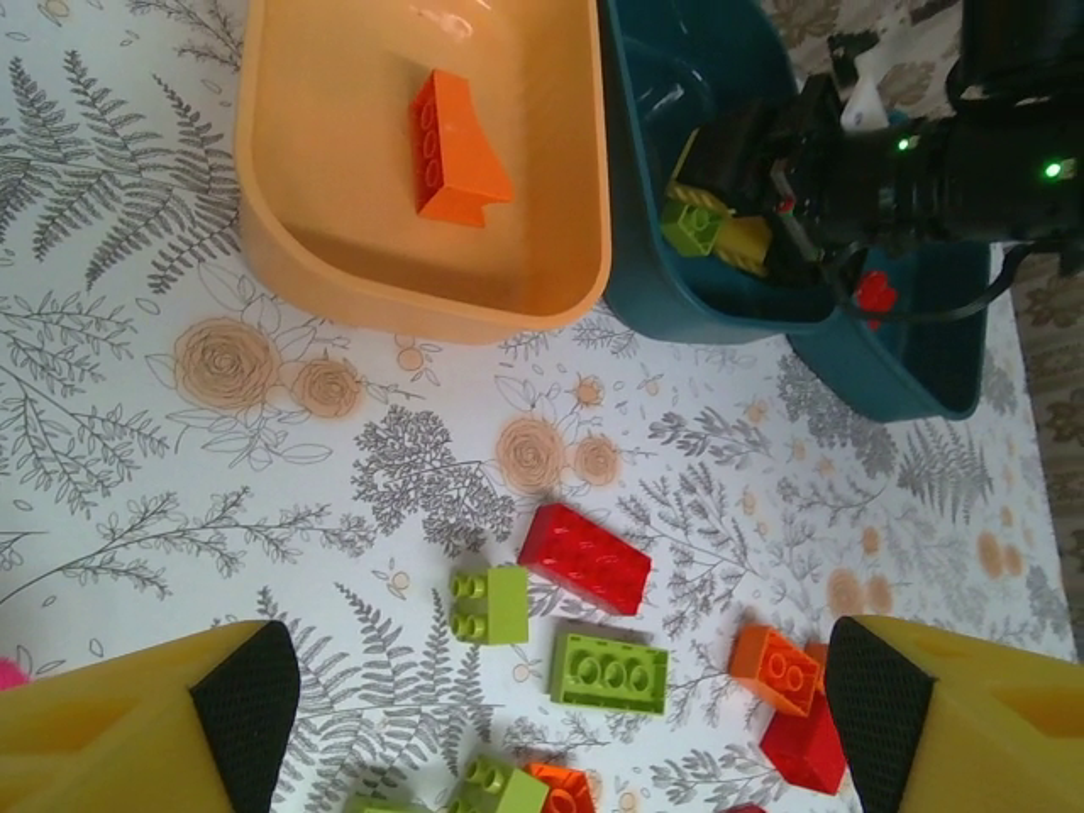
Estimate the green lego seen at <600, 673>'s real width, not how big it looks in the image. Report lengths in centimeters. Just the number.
3.1
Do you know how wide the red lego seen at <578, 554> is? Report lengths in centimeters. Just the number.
3.3
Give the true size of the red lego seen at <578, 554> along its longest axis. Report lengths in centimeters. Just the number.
6.6
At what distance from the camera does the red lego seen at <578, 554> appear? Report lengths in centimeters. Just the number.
31.7
